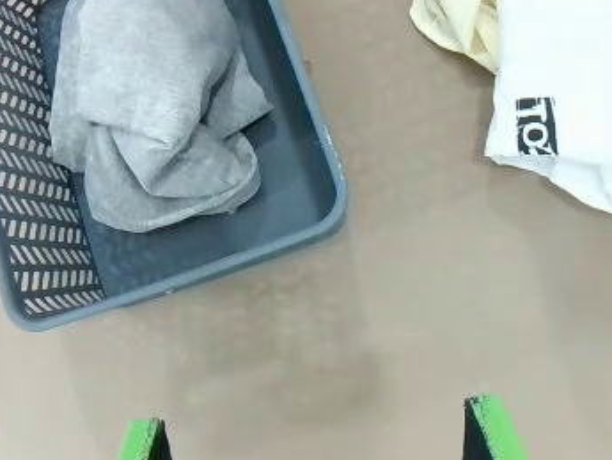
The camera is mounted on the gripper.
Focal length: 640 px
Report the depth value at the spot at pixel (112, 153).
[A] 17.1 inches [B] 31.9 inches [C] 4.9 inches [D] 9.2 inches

A

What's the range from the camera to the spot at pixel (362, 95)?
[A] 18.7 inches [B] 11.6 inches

A

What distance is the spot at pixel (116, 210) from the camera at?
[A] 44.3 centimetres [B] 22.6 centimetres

A

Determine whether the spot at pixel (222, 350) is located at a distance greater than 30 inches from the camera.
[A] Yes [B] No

B

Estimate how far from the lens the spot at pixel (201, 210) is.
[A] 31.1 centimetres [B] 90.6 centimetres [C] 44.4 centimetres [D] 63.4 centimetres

C

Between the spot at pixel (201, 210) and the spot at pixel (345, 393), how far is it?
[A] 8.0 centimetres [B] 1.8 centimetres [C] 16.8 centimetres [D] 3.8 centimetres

C

